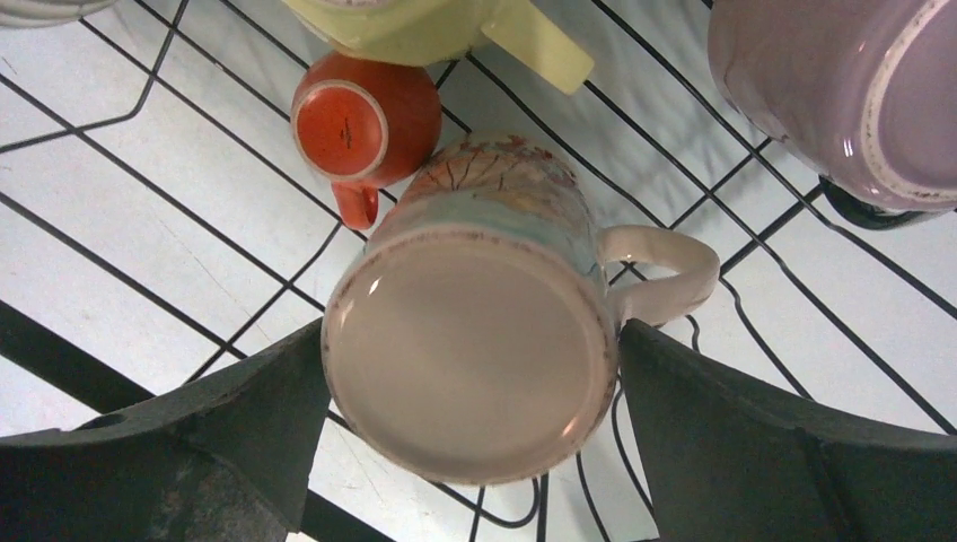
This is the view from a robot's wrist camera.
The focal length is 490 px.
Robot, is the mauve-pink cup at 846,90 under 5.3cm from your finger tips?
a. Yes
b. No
b.
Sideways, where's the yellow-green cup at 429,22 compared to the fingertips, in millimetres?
12mm left.
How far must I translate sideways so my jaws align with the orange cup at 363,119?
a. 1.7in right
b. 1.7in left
b.
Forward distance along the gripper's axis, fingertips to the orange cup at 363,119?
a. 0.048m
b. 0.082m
b.
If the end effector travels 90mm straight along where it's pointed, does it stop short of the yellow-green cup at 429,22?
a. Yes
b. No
b.
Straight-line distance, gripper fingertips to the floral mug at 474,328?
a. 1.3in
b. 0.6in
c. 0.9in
a.
